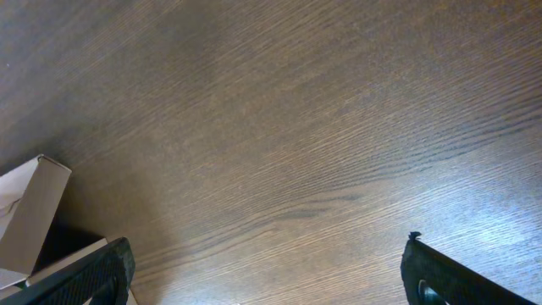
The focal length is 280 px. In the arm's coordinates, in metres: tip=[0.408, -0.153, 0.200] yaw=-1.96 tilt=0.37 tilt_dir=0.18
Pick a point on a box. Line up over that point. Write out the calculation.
Box: pixel (32, 185)
Where the gripper would land: (308, 161)
Error right in the image ≈ -0.306 m
Error up in the image ≈ -0.031 m
Image right, in the arm's axes = (cos(yaw), sin(yaw)) = (cos(-1.96), sin(-1.96)) = (-0.379, -0.925)
Image up, in the arm's axes = (-sin(yaw), cos(yaw)) = (0.925, -0.379)
Move = error right * image right + error up * image up = -0.306 * (-0.379, -0.925) + (-0.031) * (0.925, -0.379) = (0.087, 0.295) m
Goal = tip + move = (0.408, -0.153) + (0.087, 0.295) = (0.495, 0.142) m
Distance to move = sqrt(0.087^2 + 0.295^2) = 0.308 m
Lined up before moving (within 0.02 m)? 0.308 >= 0.02, so no
